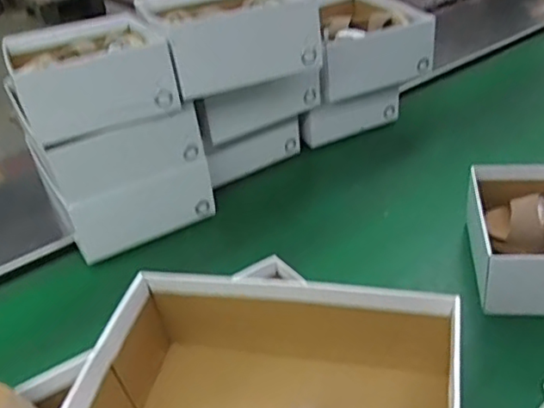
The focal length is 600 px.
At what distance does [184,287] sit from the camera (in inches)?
22.87

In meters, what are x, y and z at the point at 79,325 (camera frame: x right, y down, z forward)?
(-0.305, 0.193, 0.952)

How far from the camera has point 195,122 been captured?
0.969 metres

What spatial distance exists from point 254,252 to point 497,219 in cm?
44.3

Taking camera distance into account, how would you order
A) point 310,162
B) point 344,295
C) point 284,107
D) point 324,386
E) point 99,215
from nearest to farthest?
point 344,295 < point 324,386 < point 99,215 < point 284,107 < point 310,162

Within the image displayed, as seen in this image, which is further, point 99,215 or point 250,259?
point 250,259

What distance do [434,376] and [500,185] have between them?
0.444m

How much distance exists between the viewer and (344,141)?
1248mm

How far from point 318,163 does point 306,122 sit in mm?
96

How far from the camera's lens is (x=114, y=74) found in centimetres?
87.6

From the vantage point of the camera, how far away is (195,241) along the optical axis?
1.063 meters

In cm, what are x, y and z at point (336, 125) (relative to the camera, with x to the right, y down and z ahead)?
(13.1, -16.1, 122.1)

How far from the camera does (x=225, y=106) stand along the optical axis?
3.321 ft

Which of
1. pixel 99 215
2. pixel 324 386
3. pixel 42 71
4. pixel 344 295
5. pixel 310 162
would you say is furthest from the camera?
pixel 310 162

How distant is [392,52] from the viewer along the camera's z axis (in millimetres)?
1188

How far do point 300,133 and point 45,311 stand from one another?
57.9cm

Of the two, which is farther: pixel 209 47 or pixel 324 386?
pixel 209 47

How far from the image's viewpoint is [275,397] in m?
0.602

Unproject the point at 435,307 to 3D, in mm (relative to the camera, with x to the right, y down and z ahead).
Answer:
(141, 90, 514)

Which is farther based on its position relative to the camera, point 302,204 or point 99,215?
point 302,204

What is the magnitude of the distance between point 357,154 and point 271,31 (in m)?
0.381

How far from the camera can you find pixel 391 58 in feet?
3.925

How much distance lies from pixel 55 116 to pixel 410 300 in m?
0.588
